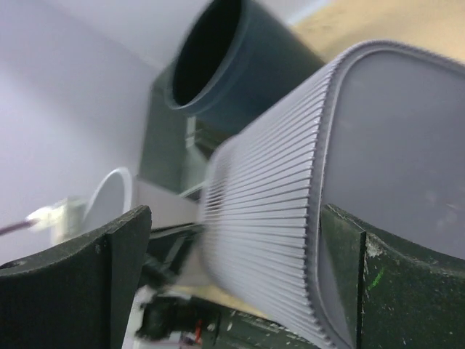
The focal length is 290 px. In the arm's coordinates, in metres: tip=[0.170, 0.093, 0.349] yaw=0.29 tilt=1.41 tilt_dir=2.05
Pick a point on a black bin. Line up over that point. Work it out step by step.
Black bin: at (240, 61)
Going straight down, the gripper lands at: (296, 225)
Offset right in the picture ~ -0.110 m
Offset up in the picture ~ 0.268 m
Picture right, in the arm's axes = (cos(yaw), sin(yaw)) = (cos(0.29), sin(0.29)) = (0.958, 0.286)
Picture up, in the arm's axes = (-sin(yaw), cos(yaw)) = (-0.286, 0.958)
Move = offset right * picture right + offset up * picture up = -0.110 * (0.958, 0.286) + 0.268 * (-0.286, 0.958) = (-0.182, 0.225) m
Goal = tip + move = (0.170, 0.093) + (-0.182, 0.225) = (-0.012, 0.318) m
Length of the move = sqrt((-0.182)**2 + 0.225**2) = 0.289 m
Lined up before the move (within 0.02 m)? 0.289 >= 0.02, so no
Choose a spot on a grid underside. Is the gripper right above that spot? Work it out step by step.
Grid underside: at (256, 239)
Going straight down, the gripper lands at: (296, 225)
Offset right in the picture ~ -0.057 m
Offset up in the picture ~ 0.005 m, after correcting for the viewing angle (in raw pixels, the point is below the landing spot)
Picture right, in the arm's axes = (cos(yaw), sin(yaw)) = (cos(0.29), sin(0.29)) = (0.958, 0.286)
Picture up, in the arm's axes = (-sin(yaw), cos(yaw)) = (-0.286, 0.958)
Move = offset right * picture right + offset up * picture up = -0.057 * (0.958, 0.286) + 0.005 * (-0.286, 0.958) = (-0.056, -0.012) m
Goal = tip + move = (0.170, 0.093) + (-0.056, -0.012) = (0.114, 0.081) m
Length of the move = sqrt((-0.056)**2 + (-0.012)**2) = 0.057 m
Lined up (within 0.02 m)? 0.057 >= 0.02, so no
